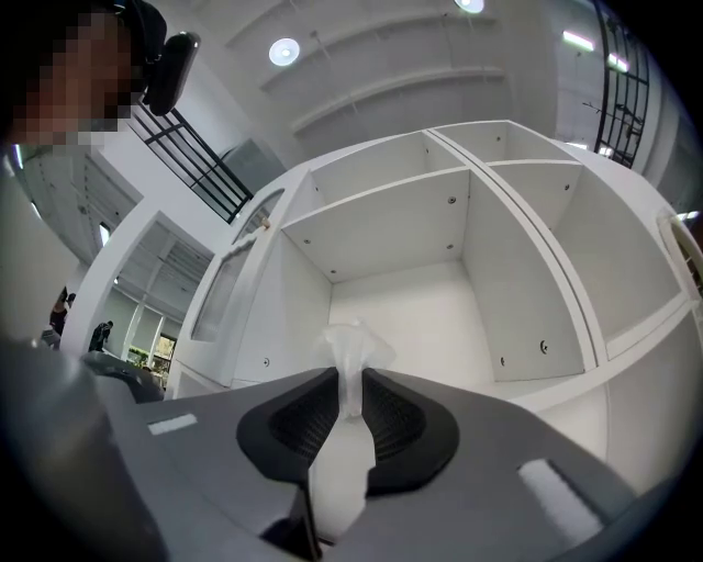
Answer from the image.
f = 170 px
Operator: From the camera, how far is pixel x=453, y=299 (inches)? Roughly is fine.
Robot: Maybe 14 inches.
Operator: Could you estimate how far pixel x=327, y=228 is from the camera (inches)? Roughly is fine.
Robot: The camera is 14 inches from pixel x=327, y=228.
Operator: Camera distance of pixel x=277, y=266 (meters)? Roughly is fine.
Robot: It's about 0.32 meters away.
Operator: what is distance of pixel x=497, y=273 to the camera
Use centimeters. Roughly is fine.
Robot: Roughly 22 centimeters.
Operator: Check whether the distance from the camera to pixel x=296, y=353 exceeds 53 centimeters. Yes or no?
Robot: No.
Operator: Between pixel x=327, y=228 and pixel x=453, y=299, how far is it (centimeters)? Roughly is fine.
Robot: That's roughly 33 centimeters.
